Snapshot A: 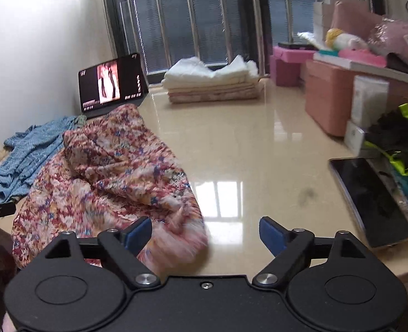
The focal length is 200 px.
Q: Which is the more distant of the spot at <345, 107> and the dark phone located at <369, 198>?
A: The spot at <345, 107>.
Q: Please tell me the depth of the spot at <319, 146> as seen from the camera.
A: 31.8 cm.
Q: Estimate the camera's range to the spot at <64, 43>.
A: 61.2 cm.
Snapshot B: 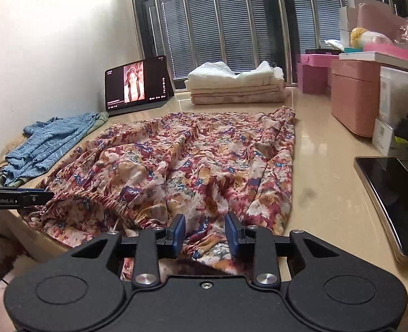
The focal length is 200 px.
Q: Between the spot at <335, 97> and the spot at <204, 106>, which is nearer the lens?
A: The spot at <335, 97>.
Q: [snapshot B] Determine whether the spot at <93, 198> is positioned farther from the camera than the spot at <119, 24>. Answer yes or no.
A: No.
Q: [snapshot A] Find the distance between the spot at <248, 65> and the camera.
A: 59.1 cm.
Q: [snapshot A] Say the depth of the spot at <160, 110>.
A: 56.9 cm.
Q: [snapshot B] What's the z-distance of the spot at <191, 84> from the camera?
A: 56.5 cm.
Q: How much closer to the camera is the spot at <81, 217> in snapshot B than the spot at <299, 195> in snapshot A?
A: 4.3 cm.
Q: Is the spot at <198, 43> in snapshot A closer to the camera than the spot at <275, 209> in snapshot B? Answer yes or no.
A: No.
